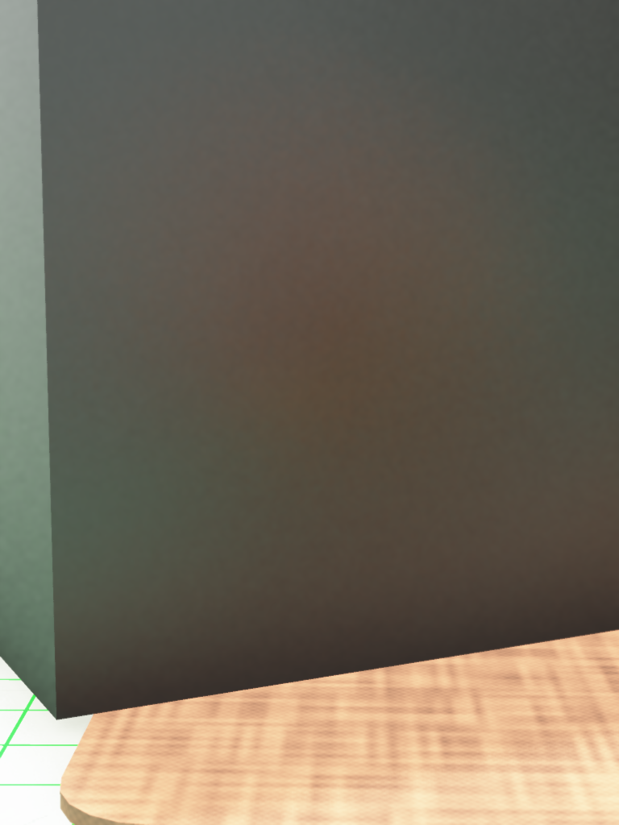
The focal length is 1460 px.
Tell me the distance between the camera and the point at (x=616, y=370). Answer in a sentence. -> Seen from the camera, the point at (x=616, y=370) lies at a depth of 26.0 cm.
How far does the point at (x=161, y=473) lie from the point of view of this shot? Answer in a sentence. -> The picture puts the point at (x=161, y=473) at a depth of 22.4 cm.
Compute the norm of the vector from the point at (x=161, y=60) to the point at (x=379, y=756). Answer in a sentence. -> The real-world distance between the point at (x=161, y=60) and the point at (x=379, y=756) is approximately 10.6 cm.
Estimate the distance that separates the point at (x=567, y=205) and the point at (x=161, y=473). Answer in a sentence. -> The estimated distance from the point at (x=161, y=473) to the point at (x=567, y=205) is 8.5 cm.
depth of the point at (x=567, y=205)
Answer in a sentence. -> The distance between the lens and the point at (x=567, y=205) is 25.0 cm.
